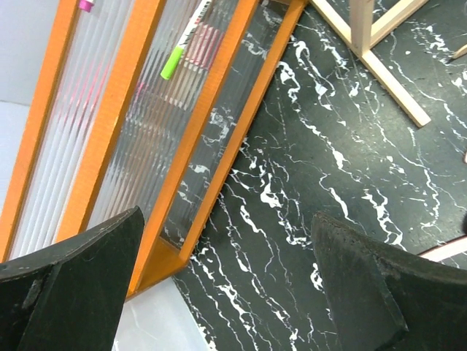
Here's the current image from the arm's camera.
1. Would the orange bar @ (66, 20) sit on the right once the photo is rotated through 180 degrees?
yes
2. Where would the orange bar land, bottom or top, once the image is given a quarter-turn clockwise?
top
